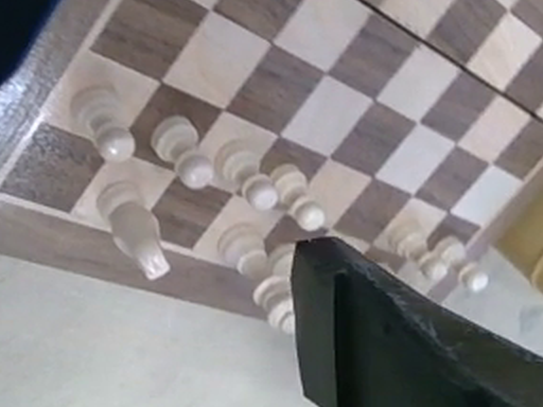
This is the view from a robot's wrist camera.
Quick one: point 148,390 nearer the lens than point 70,233? Reply YES or NO.
NO
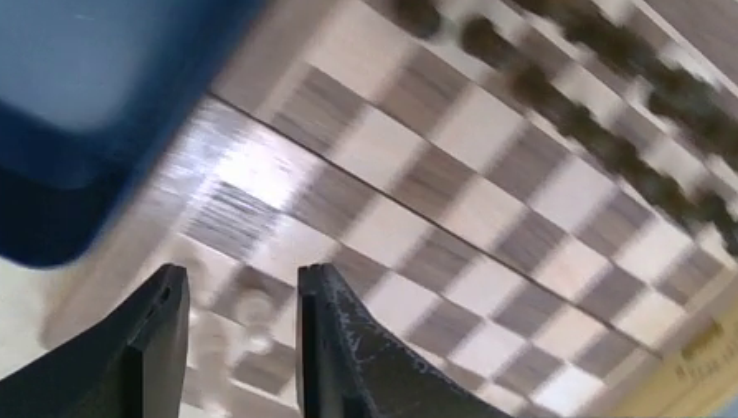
Quick one: point 233,184 nearer the lens than point 707,280? Reply YES or NO.
YES
